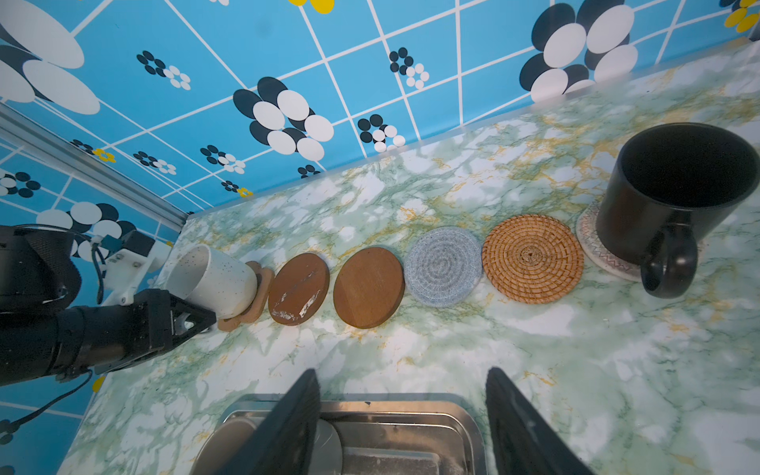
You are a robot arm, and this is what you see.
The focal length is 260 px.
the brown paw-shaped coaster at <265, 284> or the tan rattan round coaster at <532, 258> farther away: brown paw-shaped coaster
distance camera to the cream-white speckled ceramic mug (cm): 38.4
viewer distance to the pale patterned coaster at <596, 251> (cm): 28.6
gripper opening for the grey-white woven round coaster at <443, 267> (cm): 10.2
